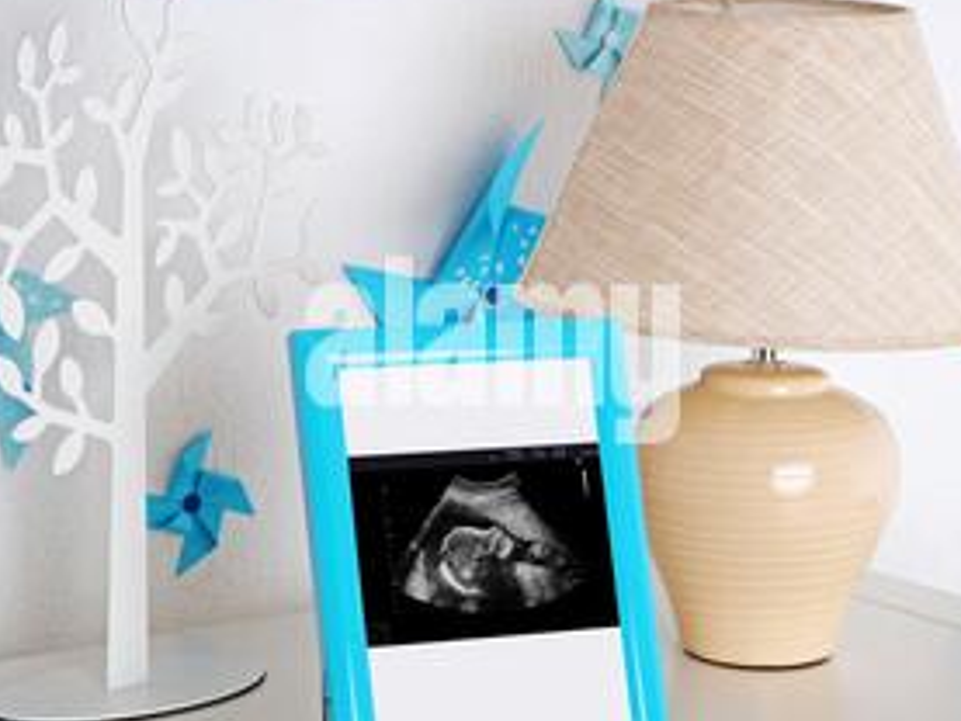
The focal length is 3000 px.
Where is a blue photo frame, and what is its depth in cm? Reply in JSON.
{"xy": [348, 577], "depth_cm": 127.0}
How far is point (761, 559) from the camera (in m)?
1.374
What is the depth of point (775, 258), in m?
1.308
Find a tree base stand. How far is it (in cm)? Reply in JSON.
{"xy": [154, 698], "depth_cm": 134.7}
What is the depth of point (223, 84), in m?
1.459
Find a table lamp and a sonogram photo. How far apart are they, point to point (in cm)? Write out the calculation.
Table lamp: pixel (771, 265), depth ≈ 130.8 cm
Sonogram photo: pixel (483, 542), depth ≈ 129.4 cm
Difference in the image plane ≈ 17.4 cm
Depth difference = 130.8 - 129.4 = 1.4 cm
Distance = sqrt(difference in the image plane^2 + depth difference^2) = sqrt(17.4^2 + 1.4^2) = 17.5 cm
